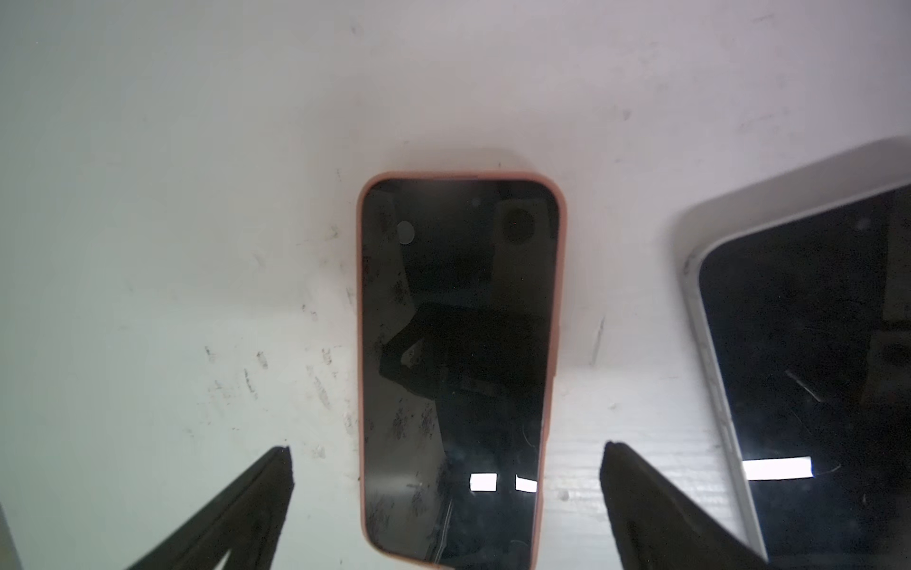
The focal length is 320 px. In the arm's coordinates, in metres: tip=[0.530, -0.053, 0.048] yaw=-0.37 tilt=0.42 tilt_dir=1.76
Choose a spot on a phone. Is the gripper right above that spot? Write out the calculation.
Phone: pixel (454, 320)
Spot straight below the gripper: (466, 414)
Offset right in the picture ≈ -0.004 m
Offset up in the picture ≈ 0.034 m
Picture right, in the arm's axes = (cos(yaw), sin(yaw)) = (cos(-0.37), sin(-0.37)) = (0.932, -0.362)
Picture up, in the arm's axes = (-sin(yaw), cos(yaw)) = (0.362, 0.932)
Move = offset right * picture right + offset up * picture up = -0.004 * (0.932, -0.362) + 0.034 * (0.362, 0.932) = (0.009, 0.033) m
New position = tip + move = (0.530, -0.053) + (0.009, 0.033) = (0.539, -0.020) m
Length of the move = sqrt(0.009^2 + 0.033^2) = 0.034 m
Lined up (within 0.02 m)? 0.034 >= 0.02, so no
